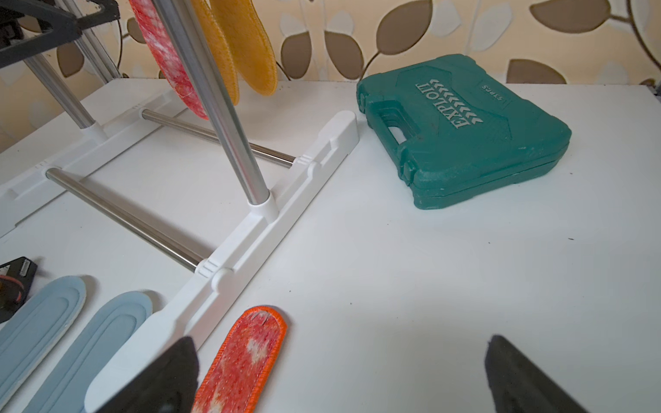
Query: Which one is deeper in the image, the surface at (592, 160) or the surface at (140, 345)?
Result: The surface at (592, 160).
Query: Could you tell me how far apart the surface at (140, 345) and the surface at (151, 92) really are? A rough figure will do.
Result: Around 24 in.
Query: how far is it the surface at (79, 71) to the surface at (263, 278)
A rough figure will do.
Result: Around 31 in.
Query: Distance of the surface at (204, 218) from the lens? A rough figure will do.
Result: Around 15 in.
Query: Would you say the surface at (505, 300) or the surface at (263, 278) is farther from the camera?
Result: The surface at (263, 278).
